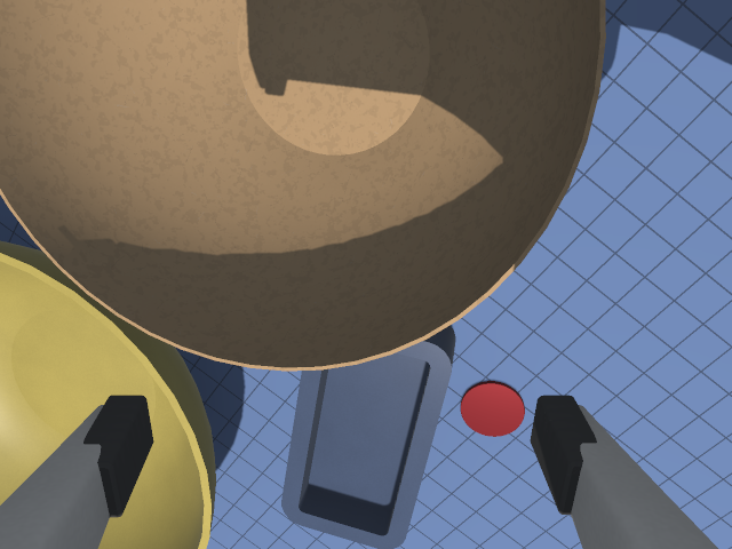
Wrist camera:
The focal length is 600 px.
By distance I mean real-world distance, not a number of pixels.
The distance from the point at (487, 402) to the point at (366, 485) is 67 mm.
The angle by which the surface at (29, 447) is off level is 37 degrees.
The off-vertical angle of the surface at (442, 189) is 37 degrees.
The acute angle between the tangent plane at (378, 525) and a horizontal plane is 90 degrees.
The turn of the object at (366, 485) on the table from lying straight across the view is 80 degrees.
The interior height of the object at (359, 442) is 15 mm.
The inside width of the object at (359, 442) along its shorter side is 39 mm.
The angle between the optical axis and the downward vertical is 25 degrees.
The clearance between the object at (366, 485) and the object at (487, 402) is 8 mm.
